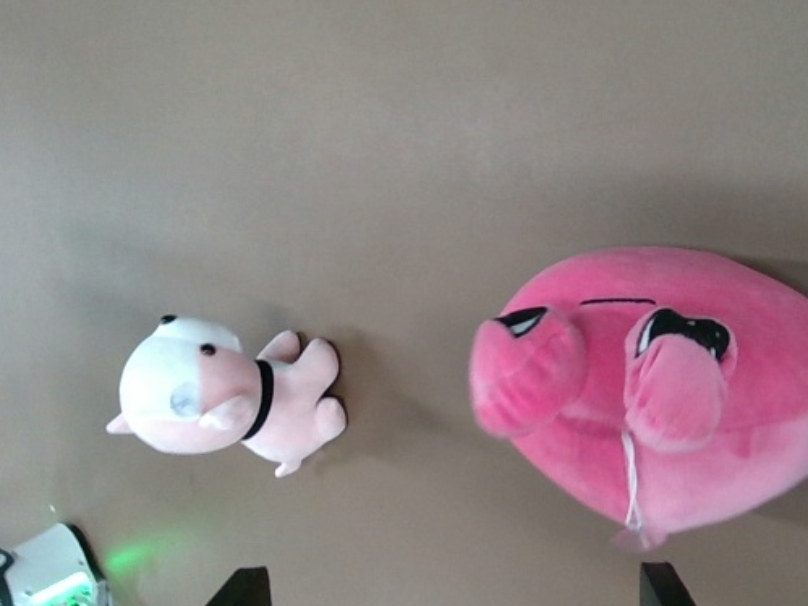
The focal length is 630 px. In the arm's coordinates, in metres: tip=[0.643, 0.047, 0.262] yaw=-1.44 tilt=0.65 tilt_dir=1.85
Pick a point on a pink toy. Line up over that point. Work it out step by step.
Pink toy: at (667, 381)
Spot straight below the gripper: (742, 369)
Gap right in the image ~ 0.017 m (measured in the arm's xy plane; from this camera angle, the point appears left of the landing spot)
Gap up in the image ~ 0.033 m
Image right, in the arm's axes = (cos(yaw), sin(yaw)) = (cos(-1.44), sin(-1.44)) = (0.130, -0.991)
Image up, in the arm's axes = (-sin(yaw), cos(yaw)) = (0.991, 0.130)
Move = gap right * image right + gap up * image up = 0.017 * (0.130, -0.991) + 0.033 * (0.991, 0.130) = (0.035, -0.013) m
Target = tip + move = (0.643, 0.047) + (0.035, -0.013) = (0.678, 0.034) m
Length of the move = sqrt(0.035**2 + (-0.013)**2) = 0.037 m
Lined up to begin with (within 0.02 m)? 0.037 >= 0.02, so no
